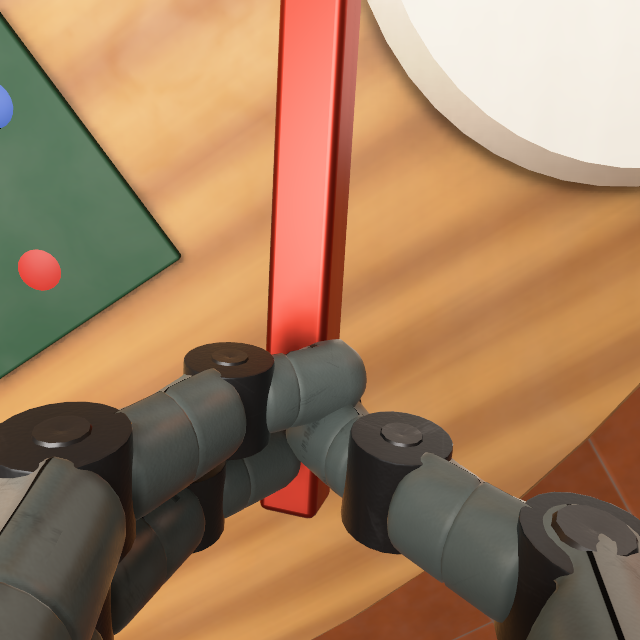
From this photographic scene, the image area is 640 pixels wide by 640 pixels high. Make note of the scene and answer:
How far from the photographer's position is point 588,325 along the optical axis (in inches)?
12.43

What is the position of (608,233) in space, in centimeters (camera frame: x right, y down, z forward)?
(15.0, -4.5, 29.8)

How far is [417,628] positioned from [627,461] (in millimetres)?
628

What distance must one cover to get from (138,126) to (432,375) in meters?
0.20

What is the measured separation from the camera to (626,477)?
1237 mm

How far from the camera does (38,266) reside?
0.970 ft

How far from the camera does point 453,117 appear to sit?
10.41 inches

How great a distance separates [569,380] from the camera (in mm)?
327

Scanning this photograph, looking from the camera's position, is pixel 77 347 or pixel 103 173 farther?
pixel 77 347

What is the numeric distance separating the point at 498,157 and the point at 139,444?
10.05 inches

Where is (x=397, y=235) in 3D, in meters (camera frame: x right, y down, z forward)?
(0.040, -0.044, 0.298)

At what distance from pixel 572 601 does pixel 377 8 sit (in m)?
0.25

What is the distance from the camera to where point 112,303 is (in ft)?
1.00

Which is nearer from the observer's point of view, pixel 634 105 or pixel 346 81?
pixel 346 81

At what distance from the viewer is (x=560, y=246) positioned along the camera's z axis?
0.30m

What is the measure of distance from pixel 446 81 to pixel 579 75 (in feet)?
0.19

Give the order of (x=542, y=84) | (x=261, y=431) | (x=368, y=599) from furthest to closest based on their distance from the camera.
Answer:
1. (x=368, y=599)
2. (x=542, y=84)
3. (x=261, y=431)

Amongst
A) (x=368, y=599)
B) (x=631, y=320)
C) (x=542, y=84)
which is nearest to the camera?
(x=542, y=84)

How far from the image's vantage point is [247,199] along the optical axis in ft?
0.95

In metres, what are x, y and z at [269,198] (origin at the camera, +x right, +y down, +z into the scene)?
(-0.026, -0.062, 0.291)

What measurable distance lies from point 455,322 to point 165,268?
15.8 cm

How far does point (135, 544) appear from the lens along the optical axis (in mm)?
91
